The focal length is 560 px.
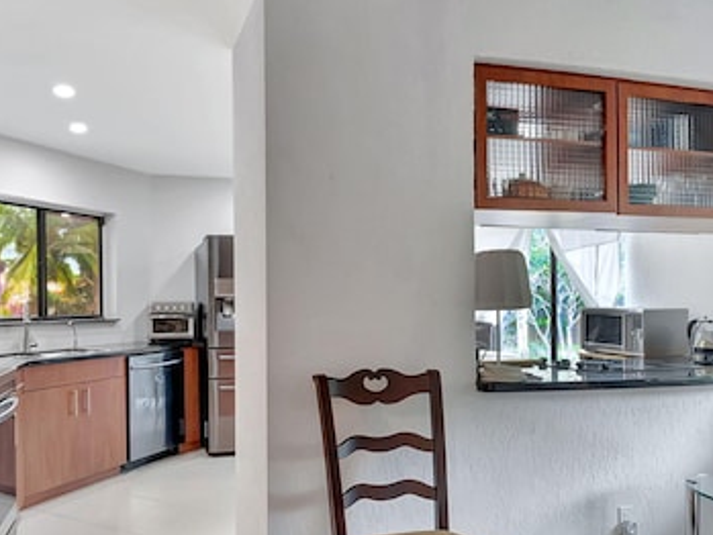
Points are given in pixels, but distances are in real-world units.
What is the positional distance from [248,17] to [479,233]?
3736mm

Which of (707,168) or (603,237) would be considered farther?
(603,237)

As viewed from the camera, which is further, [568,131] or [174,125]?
[174,125]

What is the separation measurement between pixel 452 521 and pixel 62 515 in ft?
7.48

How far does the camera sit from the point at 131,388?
3937mm

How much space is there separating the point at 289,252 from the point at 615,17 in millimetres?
1768

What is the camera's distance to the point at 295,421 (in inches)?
77.6

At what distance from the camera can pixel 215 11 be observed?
89.4 inches

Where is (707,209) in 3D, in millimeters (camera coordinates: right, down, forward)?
(1608, -255, 2843)

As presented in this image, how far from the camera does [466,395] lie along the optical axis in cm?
222

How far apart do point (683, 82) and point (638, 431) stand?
1.58 meters

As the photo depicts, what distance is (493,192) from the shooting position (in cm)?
242

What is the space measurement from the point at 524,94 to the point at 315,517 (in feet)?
6.30

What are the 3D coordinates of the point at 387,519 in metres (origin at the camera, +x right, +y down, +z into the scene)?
(0.11, 0.97, 2.09)

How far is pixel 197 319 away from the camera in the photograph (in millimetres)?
4699

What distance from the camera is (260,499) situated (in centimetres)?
201

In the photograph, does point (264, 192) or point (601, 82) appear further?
point (601, 82)

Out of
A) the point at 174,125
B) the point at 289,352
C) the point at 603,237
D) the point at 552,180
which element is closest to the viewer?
the point at 289,352

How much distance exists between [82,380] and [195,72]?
2151 mm

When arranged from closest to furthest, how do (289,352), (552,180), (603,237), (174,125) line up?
(289,352)
(552,180)
(174,125)
(603,237)

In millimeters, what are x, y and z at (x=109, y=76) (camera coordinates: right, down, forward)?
(-1294, -983, 2816)

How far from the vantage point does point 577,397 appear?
2.40 metres

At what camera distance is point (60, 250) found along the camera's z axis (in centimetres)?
417
